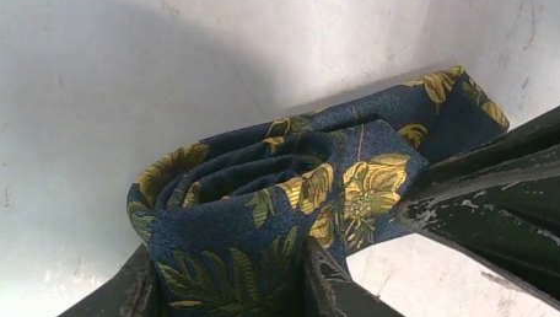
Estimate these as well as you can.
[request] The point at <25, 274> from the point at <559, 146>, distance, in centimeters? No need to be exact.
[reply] Roughly 17 centimeters in a straight line.
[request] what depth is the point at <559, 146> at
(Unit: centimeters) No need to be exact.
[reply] Maybe 18 centimeters.
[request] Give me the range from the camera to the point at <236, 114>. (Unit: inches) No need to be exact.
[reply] Roughly 7 inches from the viewpoint.
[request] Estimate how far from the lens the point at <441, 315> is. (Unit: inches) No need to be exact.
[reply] 10 inches or so.
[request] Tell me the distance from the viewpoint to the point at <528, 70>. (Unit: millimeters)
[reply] Somewhere near 260 millimeters.
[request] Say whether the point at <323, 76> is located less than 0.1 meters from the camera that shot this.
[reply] No.
